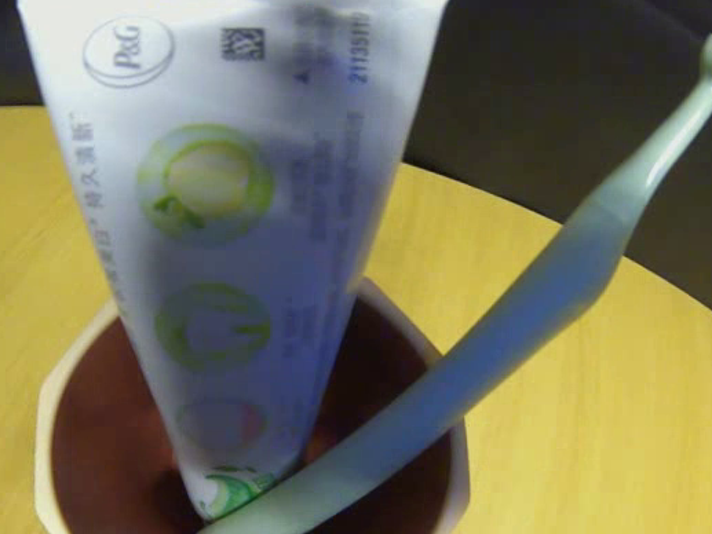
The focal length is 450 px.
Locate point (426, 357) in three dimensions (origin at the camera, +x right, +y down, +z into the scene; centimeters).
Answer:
(1.5, 2.1, 9.0)

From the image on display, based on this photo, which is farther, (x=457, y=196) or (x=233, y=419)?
(x=457, y=196)

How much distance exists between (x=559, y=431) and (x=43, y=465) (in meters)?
0.310

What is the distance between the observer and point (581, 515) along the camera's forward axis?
23.3 centimetres

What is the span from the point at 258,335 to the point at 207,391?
16mm

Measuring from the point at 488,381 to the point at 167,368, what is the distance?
0.177ft

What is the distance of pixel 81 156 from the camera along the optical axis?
4.6 cm

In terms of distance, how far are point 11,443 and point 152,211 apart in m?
0.261

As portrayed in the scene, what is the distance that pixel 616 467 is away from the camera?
0.261 metres

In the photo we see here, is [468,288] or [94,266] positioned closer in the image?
[94,266]

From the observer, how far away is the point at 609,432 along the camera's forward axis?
0.916 feet

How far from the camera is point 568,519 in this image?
229 mm

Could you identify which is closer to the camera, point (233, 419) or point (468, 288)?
point (233, 419)

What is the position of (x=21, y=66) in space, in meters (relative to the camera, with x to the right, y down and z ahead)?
(-0.307, -0.264, 0.312)

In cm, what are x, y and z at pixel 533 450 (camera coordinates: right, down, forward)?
(12.8, 12.9, 25.8)

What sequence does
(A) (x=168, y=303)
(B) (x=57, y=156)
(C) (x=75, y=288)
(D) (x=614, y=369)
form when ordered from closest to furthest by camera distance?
1. (A) (x=168, y=303)
2. (C) (x=75, y=288)
3. (D) (x=614, y=369)
4. (B) (x=57, y=156)

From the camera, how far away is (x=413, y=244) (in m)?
0.354

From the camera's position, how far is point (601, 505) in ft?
0.785

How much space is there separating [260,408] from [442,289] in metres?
0.270

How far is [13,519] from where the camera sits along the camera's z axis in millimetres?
156

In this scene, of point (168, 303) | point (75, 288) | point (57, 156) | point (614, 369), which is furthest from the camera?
point (57, 156)

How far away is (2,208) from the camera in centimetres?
31.1

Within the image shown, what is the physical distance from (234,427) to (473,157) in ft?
1.041
